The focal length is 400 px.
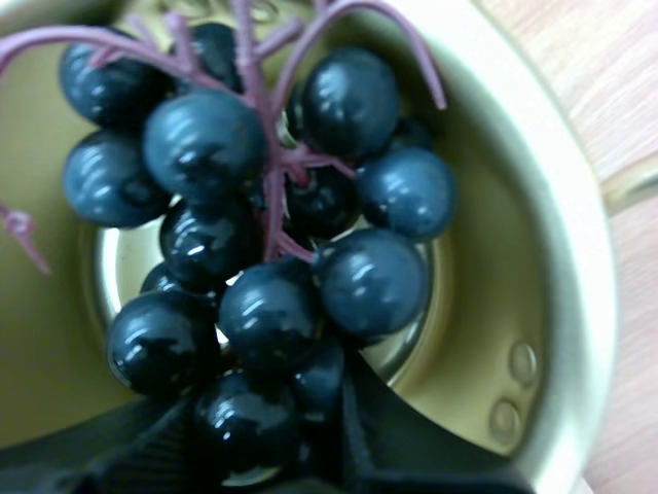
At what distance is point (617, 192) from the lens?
13.5 centimetres

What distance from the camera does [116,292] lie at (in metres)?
0.150

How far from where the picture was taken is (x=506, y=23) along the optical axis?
0.414 feet

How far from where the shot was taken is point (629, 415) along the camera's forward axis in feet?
0.488

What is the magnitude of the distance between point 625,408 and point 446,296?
3.35 inches

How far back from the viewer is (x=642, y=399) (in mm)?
147

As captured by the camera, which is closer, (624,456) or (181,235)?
(181,235)

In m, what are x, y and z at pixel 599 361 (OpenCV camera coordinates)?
(0.048, 0.020, 0.071)

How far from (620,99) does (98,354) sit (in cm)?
20.5

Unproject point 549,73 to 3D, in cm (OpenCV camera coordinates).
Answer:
(7.1, -5.8, 12.9)

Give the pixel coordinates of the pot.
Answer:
(535, 237)

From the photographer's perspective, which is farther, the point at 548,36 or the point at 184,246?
the point at 548,36

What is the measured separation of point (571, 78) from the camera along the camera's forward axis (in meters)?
0.129

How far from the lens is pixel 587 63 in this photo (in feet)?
0.420

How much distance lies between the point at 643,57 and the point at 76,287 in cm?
21.1

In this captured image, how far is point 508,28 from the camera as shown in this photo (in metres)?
0.126

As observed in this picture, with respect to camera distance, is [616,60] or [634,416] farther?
[634,416]

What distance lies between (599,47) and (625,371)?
114mm
